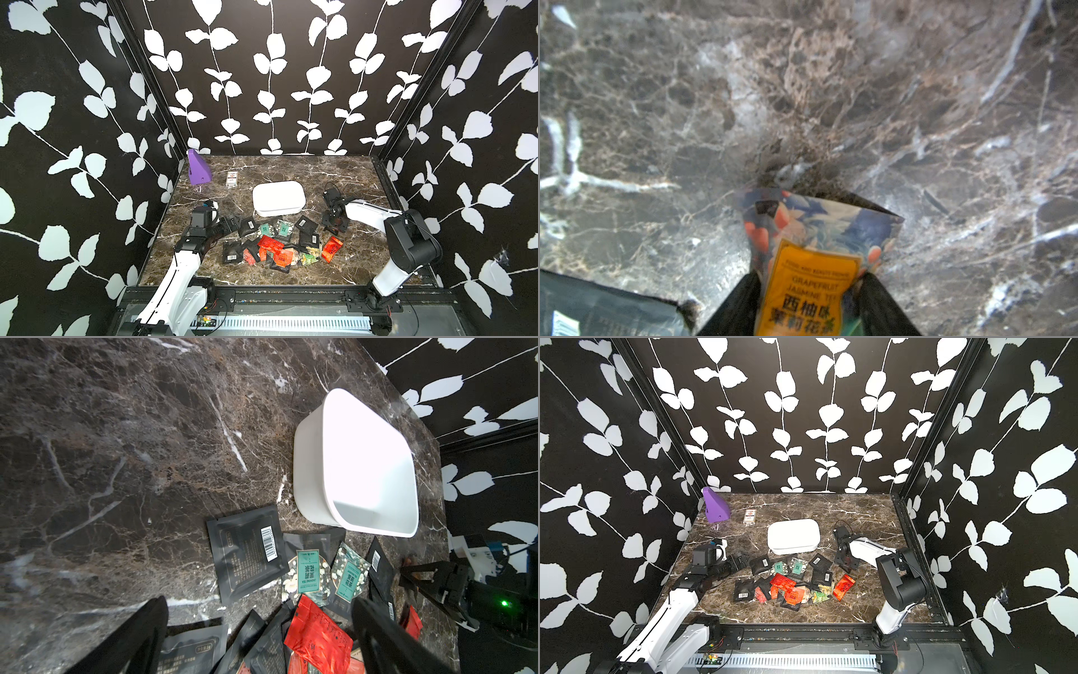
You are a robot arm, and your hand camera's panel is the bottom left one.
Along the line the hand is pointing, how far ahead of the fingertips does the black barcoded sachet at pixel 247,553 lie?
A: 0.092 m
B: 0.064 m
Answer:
A
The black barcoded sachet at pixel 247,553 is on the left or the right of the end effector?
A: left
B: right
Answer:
A
